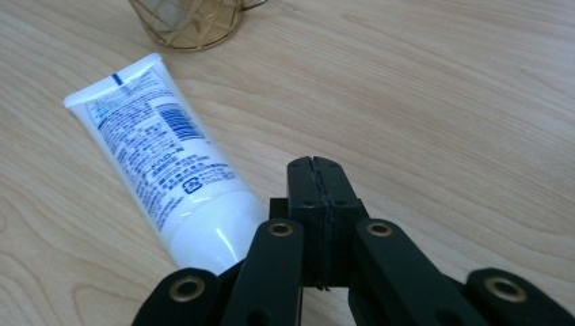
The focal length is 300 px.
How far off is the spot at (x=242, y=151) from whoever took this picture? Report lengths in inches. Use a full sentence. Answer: The camera is separated from the spot at (x=242, y=151) by 6.2 inches.
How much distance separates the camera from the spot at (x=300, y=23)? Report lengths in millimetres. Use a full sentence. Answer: The camera is separated from the spot at (x=300, y=23) by 207 millimetres.
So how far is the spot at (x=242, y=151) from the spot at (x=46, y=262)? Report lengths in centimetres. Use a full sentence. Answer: As the crow flies, the spot at (x=242, y=151) to the spot at (x=46, y=262) is 10.3 centimetres.
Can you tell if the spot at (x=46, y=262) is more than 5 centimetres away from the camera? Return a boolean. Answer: true
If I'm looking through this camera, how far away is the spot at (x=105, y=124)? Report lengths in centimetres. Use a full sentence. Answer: The distance from the camera to the spot at (x=105, y=124) is 14.9 centimetres.
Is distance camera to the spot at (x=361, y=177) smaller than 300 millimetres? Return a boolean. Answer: true
